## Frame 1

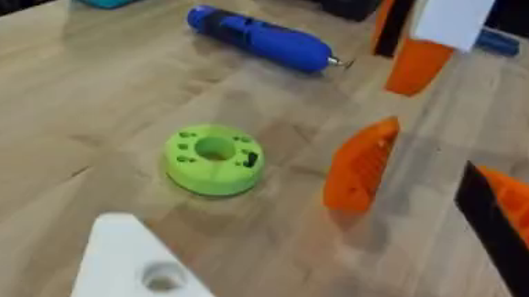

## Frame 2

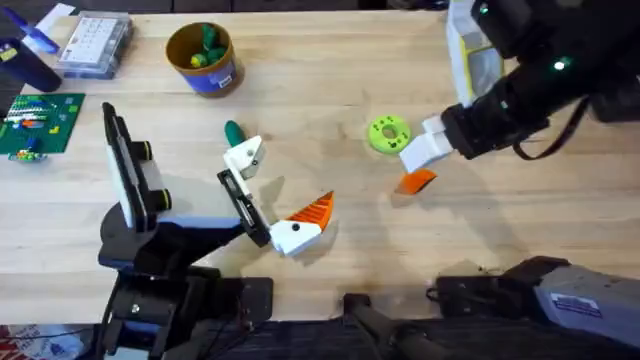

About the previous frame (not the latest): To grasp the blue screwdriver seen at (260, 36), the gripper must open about 4.6 centimetres.
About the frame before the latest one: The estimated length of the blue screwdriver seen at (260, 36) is 22.1 centimetres.
